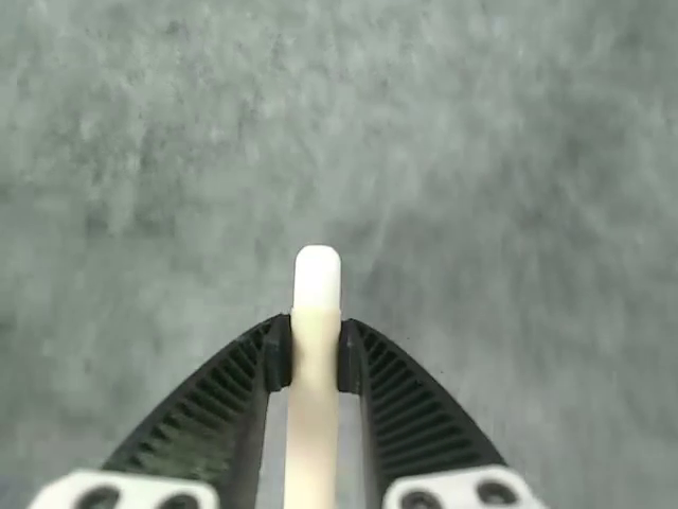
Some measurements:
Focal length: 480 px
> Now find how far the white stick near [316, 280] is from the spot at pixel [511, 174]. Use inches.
~2.6 inches
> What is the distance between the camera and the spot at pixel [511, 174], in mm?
Depth: 144 millimeters.
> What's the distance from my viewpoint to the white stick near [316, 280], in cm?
Its depth is about 13.1 centimeters.
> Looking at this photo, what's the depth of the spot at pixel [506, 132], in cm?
Depth: 14.2 centimeters.
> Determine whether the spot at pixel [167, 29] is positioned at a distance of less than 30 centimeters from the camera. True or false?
true
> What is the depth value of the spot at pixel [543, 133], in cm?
I'd say 14.2 centimeters.
